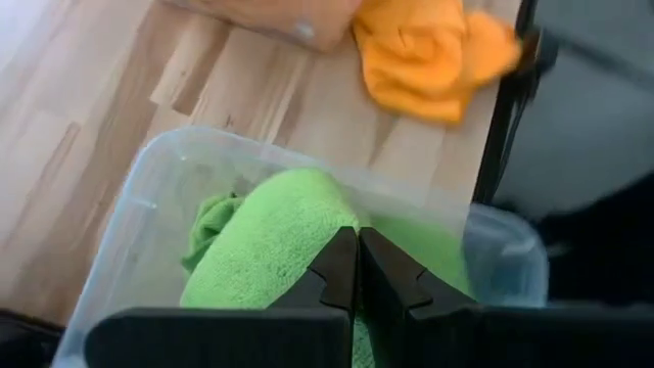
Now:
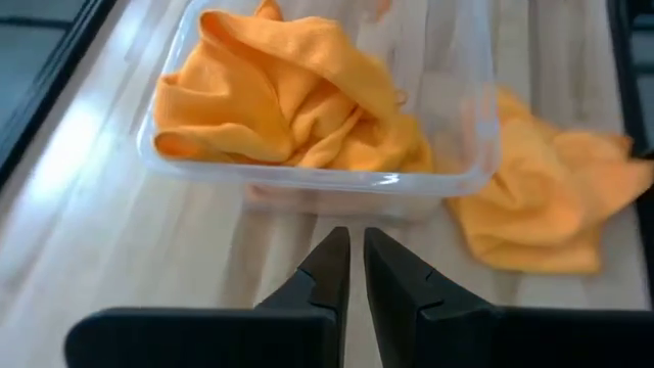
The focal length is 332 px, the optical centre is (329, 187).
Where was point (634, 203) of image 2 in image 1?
[500, 82]
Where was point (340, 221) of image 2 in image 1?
[256, 35]
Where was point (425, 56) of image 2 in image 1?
out of view
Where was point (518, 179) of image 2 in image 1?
[419, 26]
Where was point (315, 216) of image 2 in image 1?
[231, 24]
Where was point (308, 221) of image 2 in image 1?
[223, 28]
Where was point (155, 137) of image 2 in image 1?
out of view
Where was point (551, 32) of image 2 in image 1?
out of view
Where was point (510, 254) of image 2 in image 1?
[396, 94]
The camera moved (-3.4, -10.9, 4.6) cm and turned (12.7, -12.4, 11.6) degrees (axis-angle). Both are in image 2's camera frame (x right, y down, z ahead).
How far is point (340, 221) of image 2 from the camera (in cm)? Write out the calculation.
Same point in image 1: (256, 35)
Lens distortion: small
With the camera's turn undone = (256, 35) rotated by (-12.7, 12.4, -11.6) degrees = (312, 129)
Parallax in y = 129 - 221 = -92 px
Pixels from centre = 129 - 187 = -58 px
Depth = (focal length * move down - pixels from centre * move ahead) / parallax = (332 * (-10.9) - (-58) * 4.6) / (-92) = (-3618.8 - (-266.8)) / (-92) = -3352 / (-92) = 36.4 cm
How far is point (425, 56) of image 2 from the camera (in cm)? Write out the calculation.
Same point in image 1: out of view, so can't triangulate
Estimated depth ~ 43.0 cm
